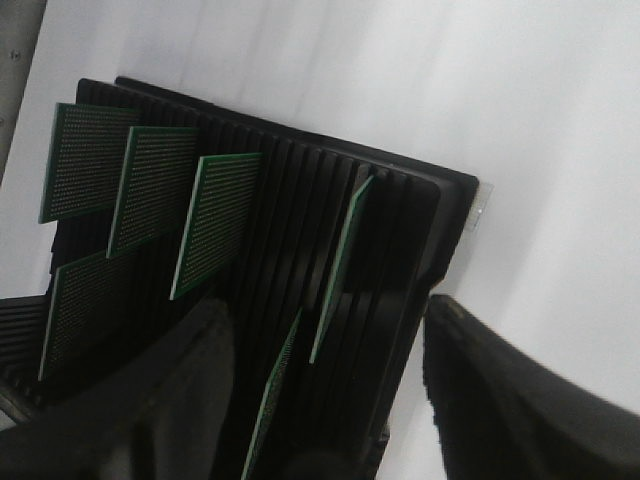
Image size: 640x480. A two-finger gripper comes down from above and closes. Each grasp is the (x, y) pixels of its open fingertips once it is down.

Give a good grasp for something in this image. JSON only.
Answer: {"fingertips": [[154, 268], [170, 112]]}

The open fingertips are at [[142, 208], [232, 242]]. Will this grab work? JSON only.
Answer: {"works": false, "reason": "blocked"}

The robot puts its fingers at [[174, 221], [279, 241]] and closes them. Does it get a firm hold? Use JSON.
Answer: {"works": true}

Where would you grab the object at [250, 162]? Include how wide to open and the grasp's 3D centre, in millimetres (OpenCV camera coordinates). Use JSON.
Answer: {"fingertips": [[205, 308], [229, 131]], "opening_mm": 81, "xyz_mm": [-47, 1, 224]}

